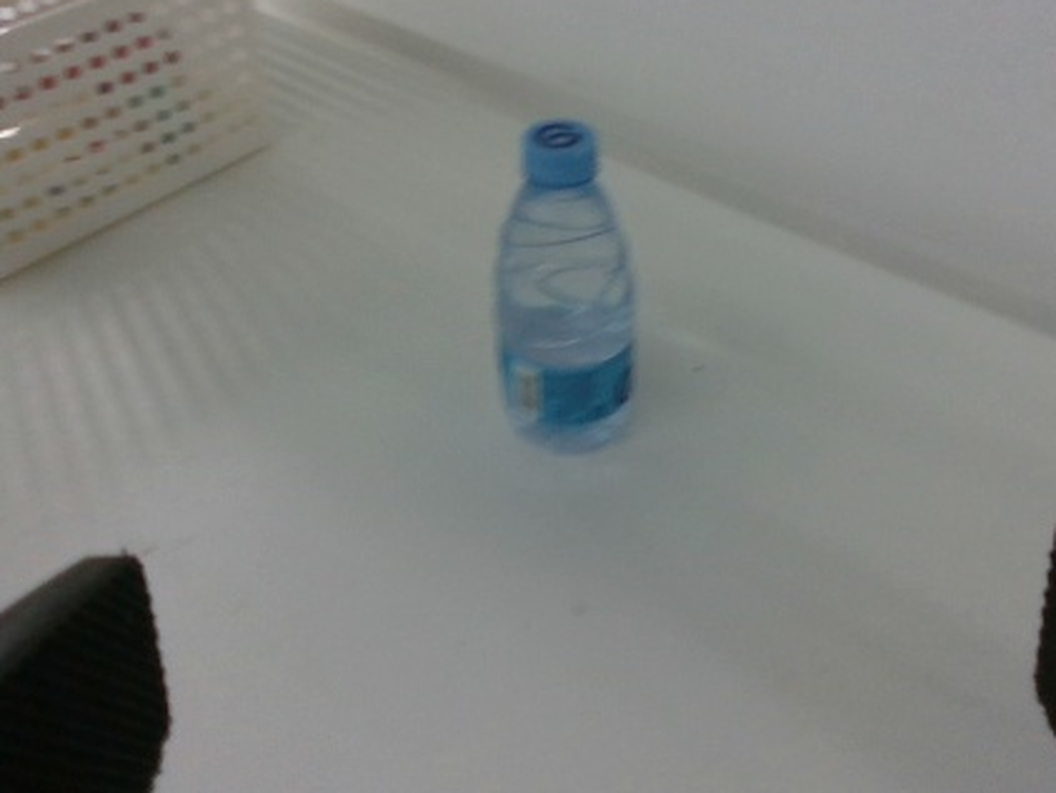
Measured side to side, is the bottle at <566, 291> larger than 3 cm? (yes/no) yes
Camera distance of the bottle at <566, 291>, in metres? 0.506 m
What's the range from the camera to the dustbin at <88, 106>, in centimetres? 65.7 cm
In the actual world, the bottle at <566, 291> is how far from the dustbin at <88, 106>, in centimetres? 33.3 cm
